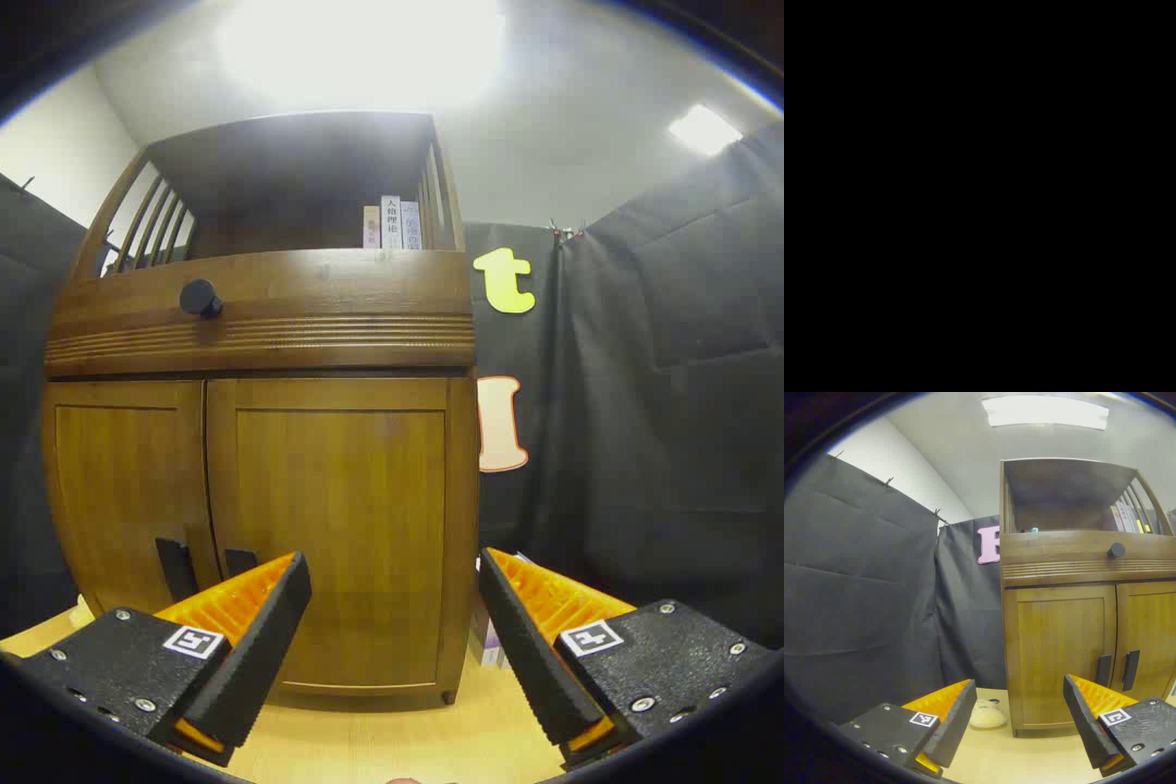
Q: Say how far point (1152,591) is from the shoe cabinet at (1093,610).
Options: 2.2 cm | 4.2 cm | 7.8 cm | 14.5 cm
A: 14.5 cm
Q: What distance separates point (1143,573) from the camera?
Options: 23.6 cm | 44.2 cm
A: 23.6 cm
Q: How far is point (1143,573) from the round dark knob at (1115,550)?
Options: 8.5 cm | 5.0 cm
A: 8.5 cm
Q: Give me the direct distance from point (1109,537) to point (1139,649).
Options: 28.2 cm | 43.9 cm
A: 28.2 cm
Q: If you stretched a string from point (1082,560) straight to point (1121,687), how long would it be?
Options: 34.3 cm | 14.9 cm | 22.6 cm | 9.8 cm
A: 34.3 cm
